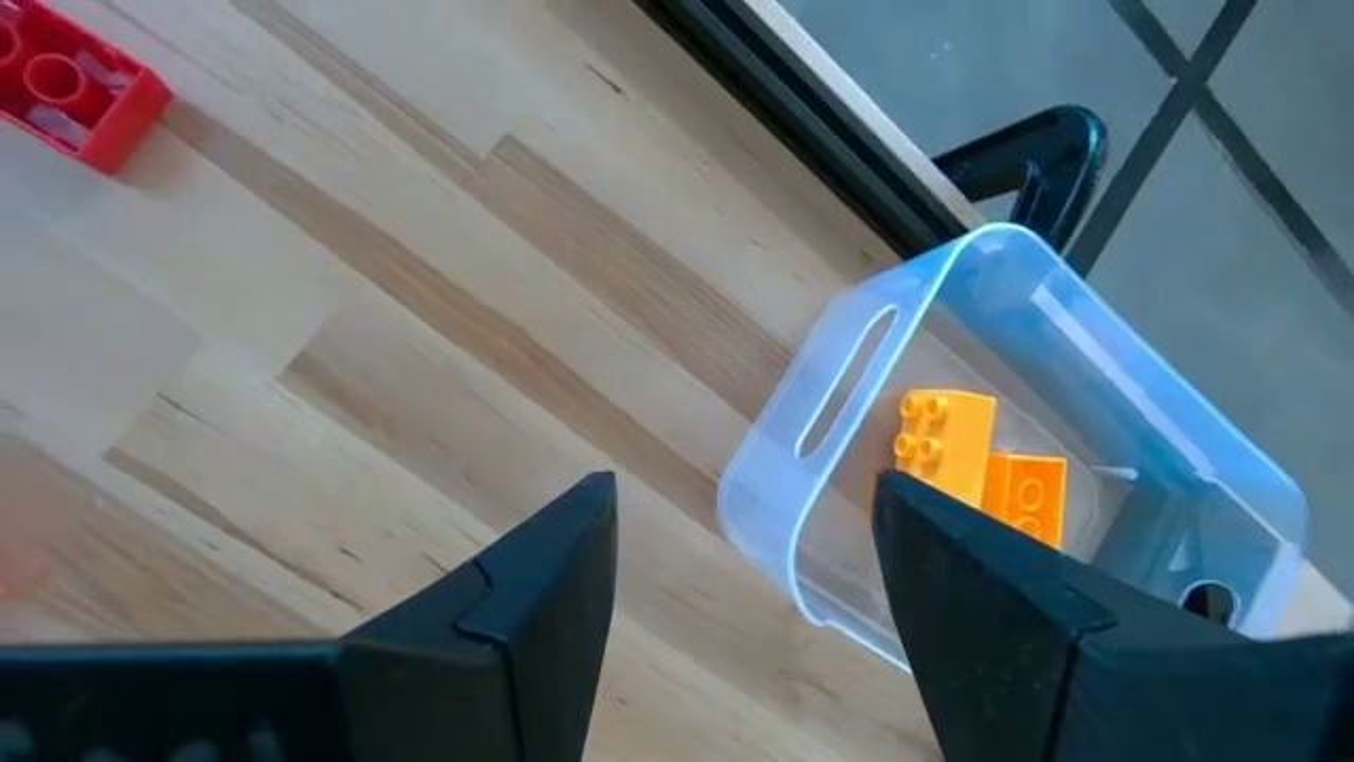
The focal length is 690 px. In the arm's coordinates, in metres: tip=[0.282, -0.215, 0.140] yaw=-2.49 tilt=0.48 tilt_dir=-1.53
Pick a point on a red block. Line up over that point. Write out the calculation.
Red block: pixel (87, 98)
Where the gripper would land: (600, 445)
Offset right in the picture ≈ -0.147 m
Offset up in the picture ≈ 0.099 m
Picture right, in the arm's axes = (cos(yaw), sin(yaw)) = (cos(-2.49), sin(-2.49)) = (-0.795, -0.606)
Picture up, in the arm's axes = (-sin(yaw), cos(yaw)) = (0.606, -0.795)
Move = offset right × picture right + offset up × picture up = -0.147 × (-0.795, -0.606) + 0.099 × (0.606, -0.795) = (0.177, 0.010) m
New position = tip + move = (0.282, -0.215) + (0.177, 0.010) = (0.459, -0.205) m
Distance to move = √(0.177² + 0.010²) = 0.177 m
Already lined up (within 0.02 m)? 0.177 ≥ 0.02, so no
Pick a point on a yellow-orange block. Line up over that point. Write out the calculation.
Yellow-orange block: pixel (942, 445)
Where the gripper would land: (600, 445)
Offset right in the picture ≈ 0.126 m
Offset up in the picture ≈ 0.001 m
Picture right, in the arm's axes = (cos(yaw), sin(yaw)) = (cos(-2.49), sin(-2.49)) = (-0.795, -0.606)
Picture up, in the arm's axes = (-sin(yaw), cos(yaw)) = (0.606, -0.795)
Move = offset right × picture right + offset up × picture up = 0.126 × (-0.795, -0.606) + 0.001 × (0.606, -0.795) = (-0.100, -0.077) m
New position = tip + move = (0.282, -0.215) + (-0.100, -0.077) = (0.182, -0.292) m
Distance to move = √((-0.100)² + (-0.077)²) = 0.126 m
Already lined up (within 0.02 m)? 0.126 ≥ 0.02, so no
